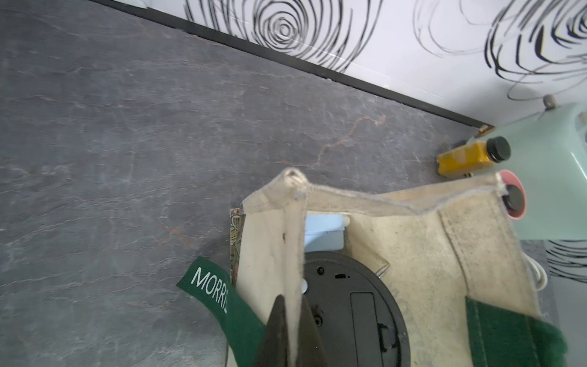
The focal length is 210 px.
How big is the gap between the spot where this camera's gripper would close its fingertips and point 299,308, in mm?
20

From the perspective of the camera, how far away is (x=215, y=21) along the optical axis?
1.160 ft

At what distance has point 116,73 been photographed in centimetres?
28.1

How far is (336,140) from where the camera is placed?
377 millimetres

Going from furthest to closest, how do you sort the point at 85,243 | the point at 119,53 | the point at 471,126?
1. the point at 471,126
2. the point at 119,53
3. the point at 85,243

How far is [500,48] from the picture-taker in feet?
1.217

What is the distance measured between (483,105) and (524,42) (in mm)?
162

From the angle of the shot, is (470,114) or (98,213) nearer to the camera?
(98,213)

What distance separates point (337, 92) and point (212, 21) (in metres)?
0.249

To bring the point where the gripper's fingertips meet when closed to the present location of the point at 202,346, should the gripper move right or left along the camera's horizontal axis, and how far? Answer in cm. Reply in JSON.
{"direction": "left", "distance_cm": 11.1}

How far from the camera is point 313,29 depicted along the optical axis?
362 millimetres

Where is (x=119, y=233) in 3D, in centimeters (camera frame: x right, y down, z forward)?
(-20.9, 5.4, 24.9)

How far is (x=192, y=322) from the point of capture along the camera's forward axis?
255 millimetres

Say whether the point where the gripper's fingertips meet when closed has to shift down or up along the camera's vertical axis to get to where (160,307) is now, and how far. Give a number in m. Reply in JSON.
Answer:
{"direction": "down", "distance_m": 0.088}

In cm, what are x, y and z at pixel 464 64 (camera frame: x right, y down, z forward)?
(34.3, -22.4, 40.7)

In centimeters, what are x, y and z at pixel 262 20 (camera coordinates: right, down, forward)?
(-5.0, -26.6, 35.2)

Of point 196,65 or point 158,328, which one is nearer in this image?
point 158,328

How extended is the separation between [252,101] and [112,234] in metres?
0.254

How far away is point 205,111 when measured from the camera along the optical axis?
310 millimetres

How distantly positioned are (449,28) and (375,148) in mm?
214

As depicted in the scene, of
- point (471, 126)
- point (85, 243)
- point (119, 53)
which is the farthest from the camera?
point (471, 126)

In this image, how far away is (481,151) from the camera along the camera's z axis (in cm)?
36.9

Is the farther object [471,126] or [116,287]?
[471,126]

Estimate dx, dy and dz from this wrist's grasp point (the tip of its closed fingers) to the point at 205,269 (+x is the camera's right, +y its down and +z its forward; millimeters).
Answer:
(-103, 44, 150)

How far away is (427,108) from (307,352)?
1.933 ft

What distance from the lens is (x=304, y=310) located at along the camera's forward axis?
0.261ft

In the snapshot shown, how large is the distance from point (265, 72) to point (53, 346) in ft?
1.382
